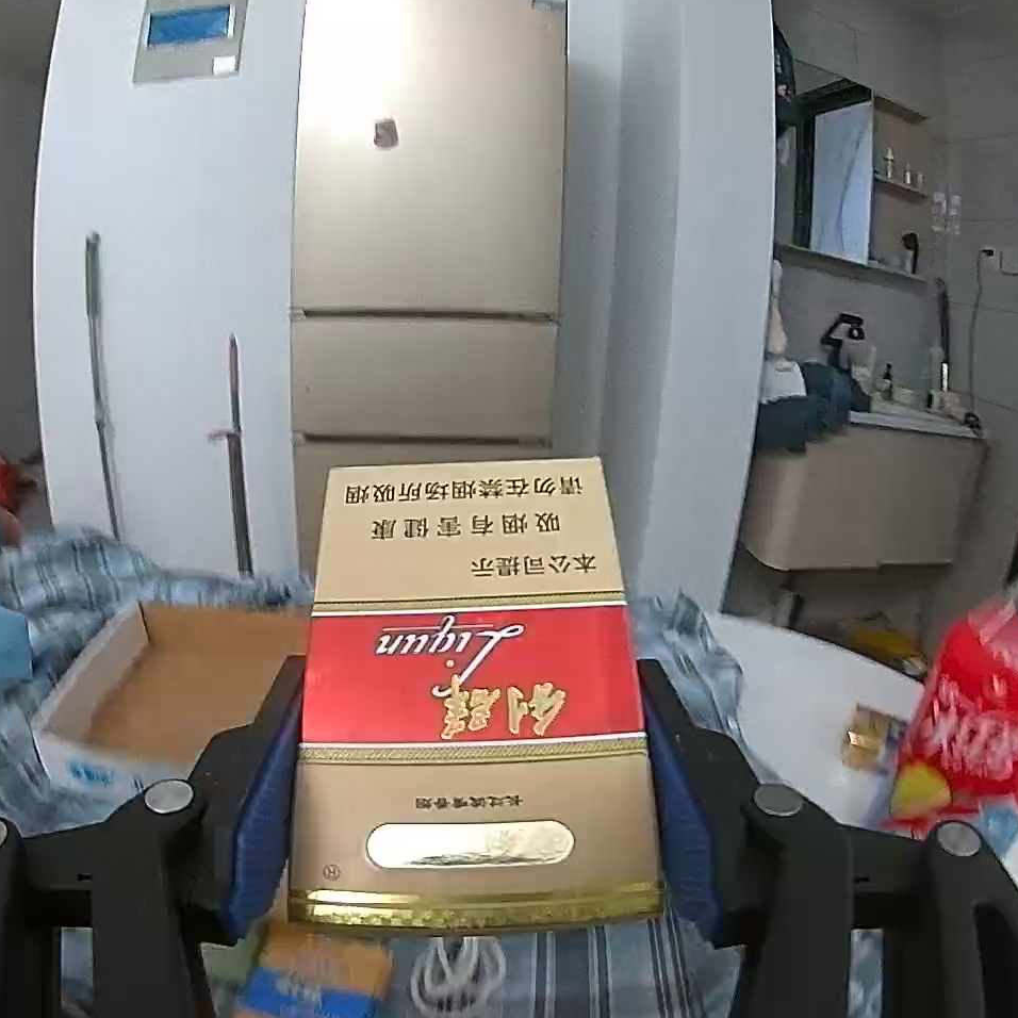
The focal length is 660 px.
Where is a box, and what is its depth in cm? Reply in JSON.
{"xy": [470, 765], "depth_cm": 9.3}
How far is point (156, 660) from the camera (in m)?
0.461
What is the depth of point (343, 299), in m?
1.191
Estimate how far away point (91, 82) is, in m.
1.389
